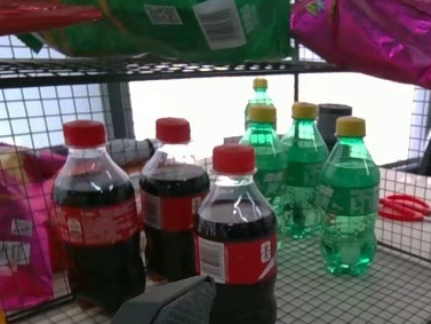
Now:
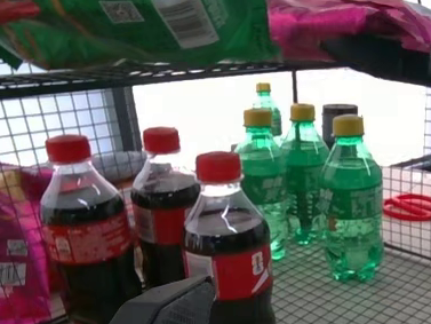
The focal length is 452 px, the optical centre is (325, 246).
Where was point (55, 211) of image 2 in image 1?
[68, 193]
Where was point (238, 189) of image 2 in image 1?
[251, 181]
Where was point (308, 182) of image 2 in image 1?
[306, 178]
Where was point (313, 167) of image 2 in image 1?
[312, 164]
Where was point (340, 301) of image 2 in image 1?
[334, 293]
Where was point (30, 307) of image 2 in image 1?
[33, 286]
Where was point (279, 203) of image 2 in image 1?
[279, 197]
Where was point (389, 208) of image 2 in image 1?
[381, 208]
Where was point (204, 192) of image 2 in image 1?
[217, 182]
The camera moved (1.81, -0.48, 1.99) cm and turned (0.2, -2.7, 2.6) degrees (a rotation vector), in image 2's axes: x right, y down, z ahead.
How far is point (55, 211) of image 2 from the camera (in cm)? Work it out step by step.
In image 1: (68, 193)
Lens distortion: small
With the camera's turn undone = (68, 193) rotated by (-0.2, 2.7, -2.6) degrees = (94, 207)
Shift in x = 94 - 55 = 39 px
Pixels from centre = 94 - 325 = -231 px
Depth = (focal length · move right - pixels from centre · move ahead) / shift = (452 · 1.81 - (-231) · 1.99) / 39 = (818.12 - (-459.69)) / 39 = 1277.81 / 39 = 32.8 cm
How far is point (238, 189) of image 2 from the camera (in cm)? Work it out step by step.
In image 1: (251, 181)
Lens distortion: small
With the camera's turn undone = (251, 181) rotated by (-0.2, 2.7, -2.6) degrees = (270, 186)
Shift in x = 270 - 238 = 32 px
Pixels from centre = 270 - 325 = -55 px
Depth = (focal length · move right - pixels from centre · move ahead) / shift = (452 · 1.81 - (-55) · 1.99) / 32 = (818.12 - (-109.45)) / 32 = 927.57 / 32 = 29.0 cm
